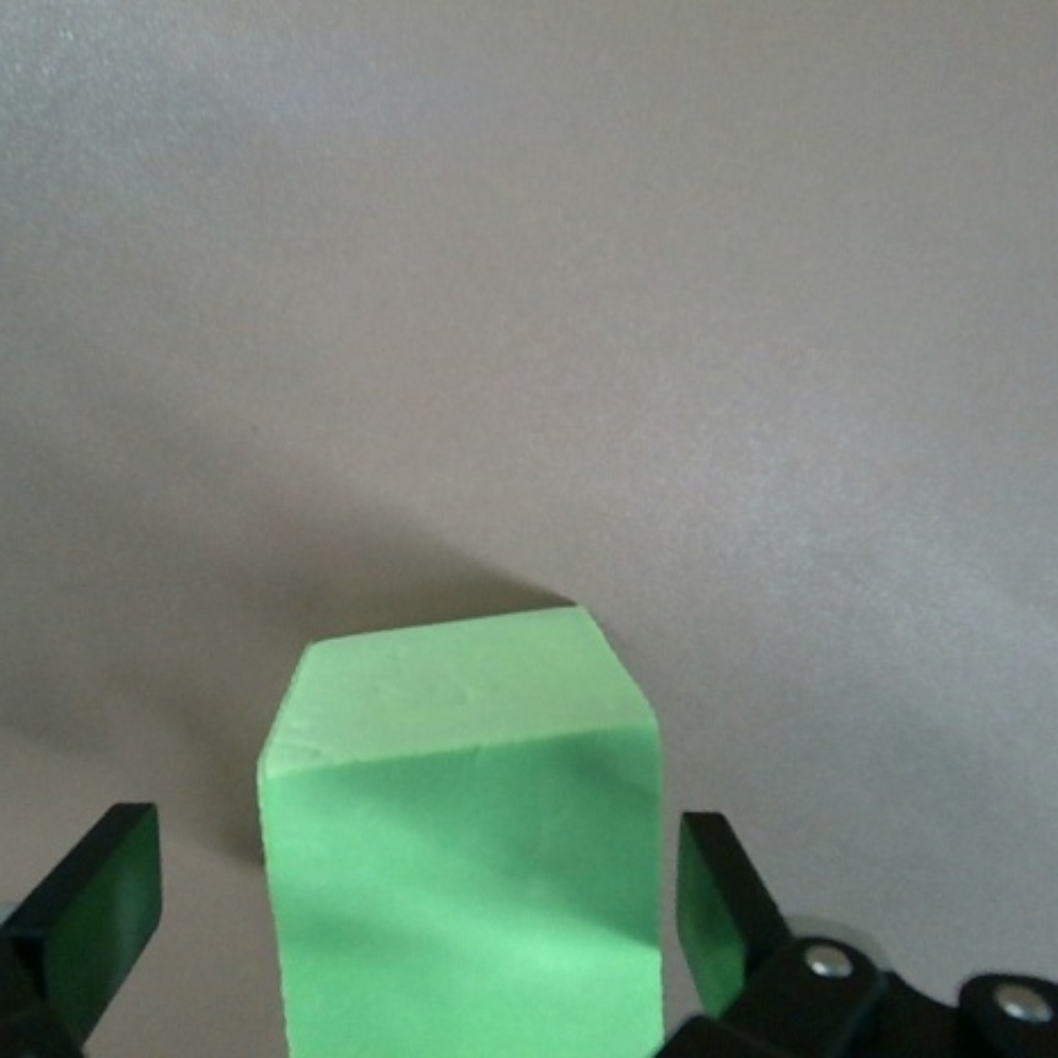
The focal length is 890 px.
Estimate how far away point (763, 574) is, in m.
0.184
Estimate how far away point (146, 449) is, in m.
0.172
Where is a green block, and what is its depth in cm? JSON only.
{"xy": [460, 772], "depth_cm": 12.2}
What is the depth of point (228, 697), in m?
0.182
